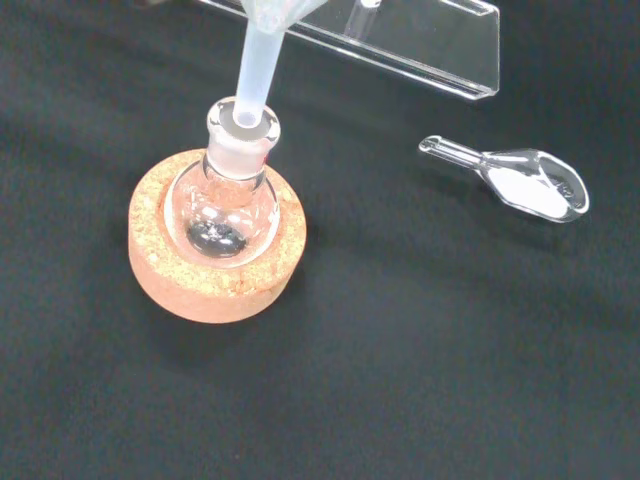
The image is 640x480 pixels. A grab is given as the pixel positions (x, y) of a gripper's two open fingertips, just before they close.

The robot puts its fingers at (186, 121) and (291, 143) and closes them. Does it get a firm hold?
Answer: Yes

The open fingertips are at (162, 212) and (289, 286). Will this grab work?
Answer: No

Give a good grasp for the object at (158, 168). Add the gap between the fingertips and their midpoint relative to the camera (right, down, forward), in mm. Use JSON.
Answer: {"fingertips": [[172, 105], [297, 186]], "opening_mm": 56, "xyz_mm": [-33, -36, 229]}

